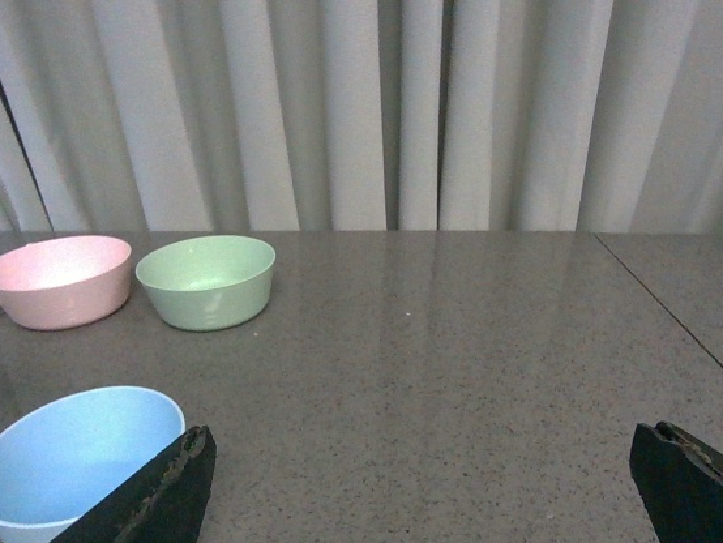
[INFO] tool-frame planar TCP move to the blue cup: 14.9 centimeters left; 10.7 centimeters down
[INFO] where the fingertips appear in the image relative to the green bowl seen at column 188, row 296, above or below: below
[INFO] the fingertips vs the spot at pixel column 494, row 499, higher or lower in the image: higher
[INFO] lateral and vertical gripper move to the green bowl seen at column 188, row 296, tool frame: 14.9 centimeters left; 11.8 centimeters down
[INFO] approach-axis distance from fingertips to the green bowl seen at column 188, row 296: 28.4 centimeters
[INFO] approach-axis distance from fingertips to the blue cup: 10.1 centimeters
